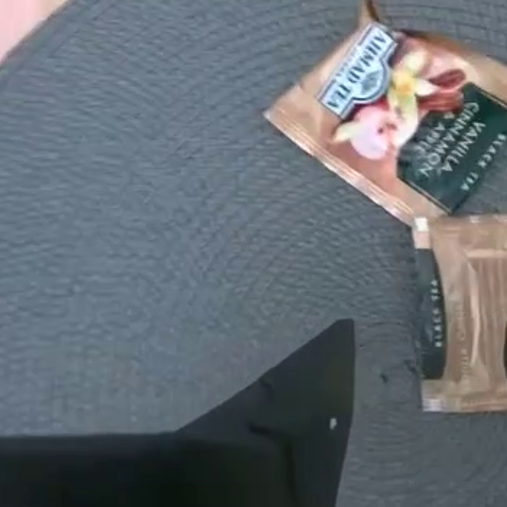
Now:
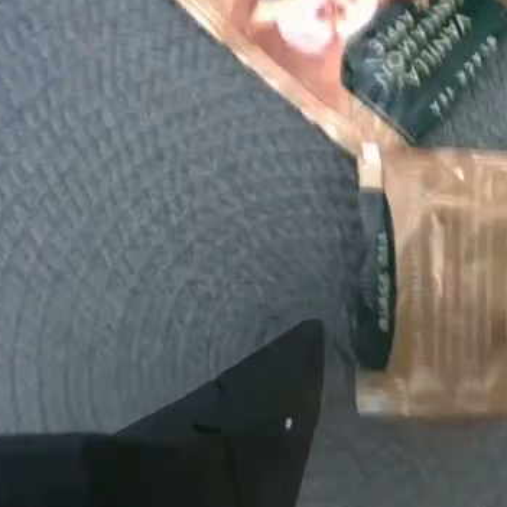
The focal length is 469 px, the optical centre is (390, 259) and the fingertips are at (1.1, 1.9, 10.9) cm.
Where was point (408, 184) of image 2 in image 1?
[449, 244]
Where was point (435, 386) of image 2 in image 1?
[480, 388]
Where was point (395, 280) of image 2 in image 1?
[444, 313]
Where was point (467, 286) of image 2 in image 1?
[498, 313]
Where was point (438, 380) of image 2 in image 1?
[482, 384]
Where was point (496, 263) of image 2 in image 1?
out of view
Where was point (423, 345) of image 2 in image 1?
[469, 358]
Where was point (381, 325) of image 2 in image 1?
[437, 345]
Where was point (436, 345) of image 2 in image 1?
[479, 358]
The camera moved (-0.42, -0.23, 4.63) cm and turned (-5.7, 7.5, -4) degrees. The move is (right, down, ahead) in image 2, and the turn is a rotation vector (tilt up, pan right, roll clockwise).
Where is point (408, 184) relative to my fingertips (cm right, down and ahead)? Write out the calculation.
In image 1: (449, 244)
Lens distortion: small
Without the rotation = (449, 244) rotated by (5.7, -7.5, 4) degrees = (390, 199)
Shift in x = 390 - 408 = -18 px
Pixels from centre = 390 - 390 = 0 px
Depth = (focal length × move right - pixels from centre × move ahead) / shift = (469 × (-0.42) - 0 × 4.63) / (-18) = (-196.98 - 0) / (-18) = -196.98 / (-18) = 10.9 cm
Right of the camera = (x - centre x) × depth / focal length = (408 - 390) × 10.9 / 469 = 0.4 cm
Down from the camera = (y - centre y) × depth / focal length = (184 - 259) × 10.9 / 469 = -1.7 cm
From the fingertips = (right, down, depth) - fingertips = (0.4, -1.7, 10.9) - (1.1, 1.9, 10.9) = (-0.7, -3.6, 0.0) cm
Would the fingertips close on that exact spot? no
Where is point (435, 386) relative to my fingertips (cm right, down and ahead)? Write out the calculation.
In image 1: (480, 388)
Lens distortion: small
Without the rotation = (480, 388) rotated by (5.7, -7.5, 4) degrees = (409, 341)
Shift in y = 341 - 386 = -45 px
Pixels from centre = 341 - 259 = 82 px
Depth = (focal length × move down - pixels from centre × move ahead) / shift = (469 × (-0.23) - 82 × 4.63) / (-45) = (-107.87 - 379.66) / (-45) = -487.53 / (-45) = 10.8 cm
Right of the camera = (x - centre x) × depth / focal length = (435 - 390) × 10.8 / 469 = 1.0 cm
Down from the camera = (y - centre y) × depth / focal length = (386 - 259) × 10.8 / 469 = 2.9 cm
From the fingertips = (right, down, depth) - fingertips = (1.0, 2.9, 10.8) - (1.1, 1.9, 10.9) = (-0.1, 1.0, -0.1) cm
Would the fingertips close on that exact spot? yes
